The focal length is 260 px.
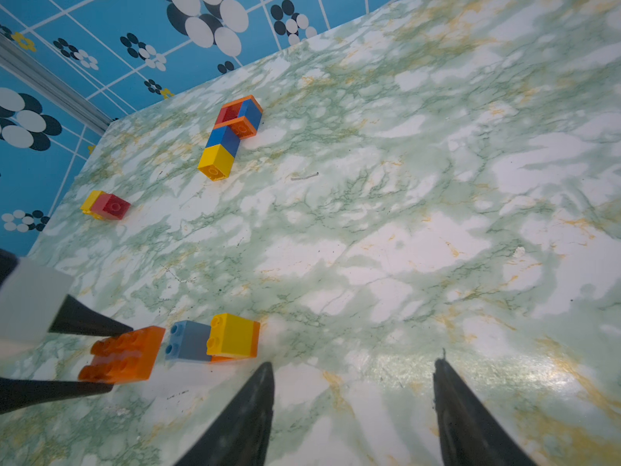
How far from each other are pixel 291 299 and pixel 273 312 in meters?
0.023

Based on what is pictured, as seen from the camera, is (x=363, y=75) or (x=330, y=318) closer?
(x=330, y=318)

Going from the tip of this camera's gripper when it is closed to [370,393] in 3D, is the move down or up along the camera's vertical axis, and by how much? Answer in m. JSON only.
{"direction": "down", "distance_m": 0.073}

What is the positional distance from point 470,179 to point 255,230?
0.858 feet

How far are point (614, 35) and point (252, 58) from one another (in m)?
0.638

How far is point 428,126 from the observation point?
0.992 feet

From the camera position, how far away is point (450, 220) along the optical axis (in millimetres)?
240

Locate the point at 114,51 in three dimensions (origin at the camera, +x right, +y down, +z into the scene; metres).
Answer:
(-0.447, -0.394, 0.665)

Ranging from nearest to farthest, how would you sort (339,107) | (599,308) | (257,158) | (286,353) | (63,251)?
1. (599,308)
2. (286,353)
3. (339,107)
4. (257,158)
5. (63,251)

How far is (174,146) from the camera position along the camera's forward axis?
0.563 metres

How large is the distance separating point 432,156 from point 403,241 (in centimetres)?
10.6

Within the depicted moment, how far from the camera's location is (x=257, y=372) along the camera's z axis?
8.9 cm

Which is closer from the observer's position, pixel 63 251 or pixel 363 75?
pixel 363 75

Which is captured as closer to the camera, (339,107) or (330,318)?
(330,318)

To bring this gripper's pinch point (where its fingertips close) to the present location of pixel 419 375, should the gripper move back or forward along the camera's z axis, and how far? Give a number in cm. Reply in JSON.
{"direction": "forward", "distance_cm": 10.5}

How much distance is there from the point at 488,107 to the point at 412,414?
310 millimetres

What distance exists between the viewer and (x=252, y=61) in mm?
637

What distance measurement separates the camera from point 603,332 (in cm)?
15.6

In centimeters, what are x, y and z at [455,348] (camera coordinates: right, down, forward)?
(11.6, 8.6, 19.4)

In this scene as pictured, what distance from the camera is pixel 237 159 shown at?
0.445m

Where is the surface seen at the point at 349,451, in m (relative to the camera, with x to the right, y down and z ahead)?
(0.031, 0.156, 0.200)

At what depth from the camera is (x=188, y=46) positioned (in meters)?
0.634

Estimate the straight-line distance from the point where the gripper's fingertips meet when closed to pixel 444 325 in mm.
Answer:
148

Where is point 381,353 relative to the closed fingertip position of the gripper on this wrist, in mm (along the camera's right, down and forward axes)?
(44, 47, 124)

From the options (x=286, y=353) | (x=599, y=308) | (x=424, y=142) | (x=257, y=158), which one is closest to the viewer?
(x=599, y=308)

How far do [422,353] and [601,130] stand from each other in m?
0.263

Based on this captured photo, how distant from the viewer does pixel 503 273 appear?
0.656 feet
